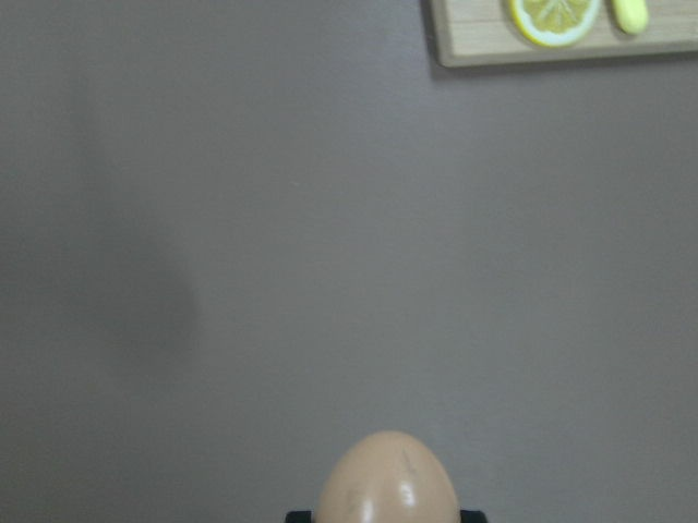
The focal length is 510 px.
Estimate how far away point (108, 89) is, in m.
0.264
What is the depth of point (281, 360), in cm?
28.2
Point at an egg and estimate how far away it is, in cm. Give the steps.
Location: (388, 479)
Opposite edges: (329, 477), (448, 477)
Span in pixels = 448 − 329 = 119 px
True span ≈ 3.5 cm
Distance = focal length × true span / span in pixels = 510 × 3.5 / 119 = 15.0 cm
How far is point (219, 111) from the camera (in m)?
0.278
